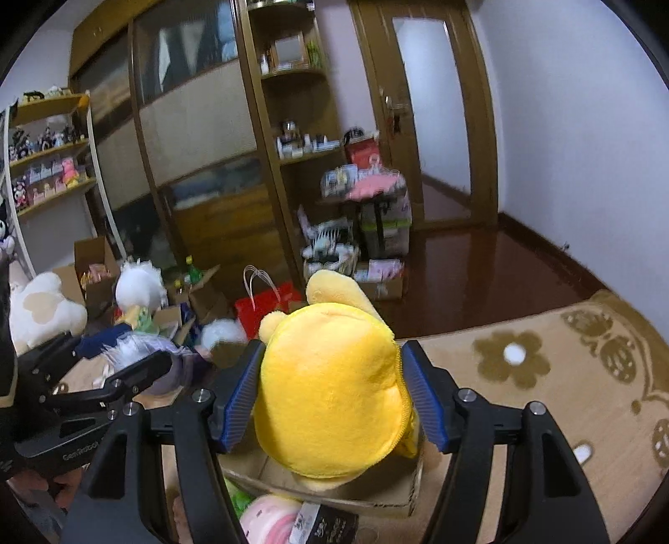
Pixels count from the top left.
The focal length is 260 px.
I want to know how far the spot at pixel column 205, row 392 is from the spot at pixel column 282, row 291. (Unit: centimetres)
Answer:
83.0 centimetres
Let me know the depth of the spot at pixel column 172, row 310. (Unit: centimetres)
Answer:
84.1 centimetres
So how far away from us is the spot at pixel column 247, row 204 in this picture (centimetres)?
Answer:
123.6 centimetres
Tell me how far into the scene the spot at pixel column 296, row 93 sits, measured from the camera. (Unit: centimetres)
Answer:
108.3 centimetres
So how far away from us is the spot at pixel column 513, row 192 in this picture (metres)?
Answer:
1.486 metres
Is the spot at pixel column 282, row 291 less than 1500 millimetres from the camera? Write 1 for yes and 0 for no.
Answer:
1
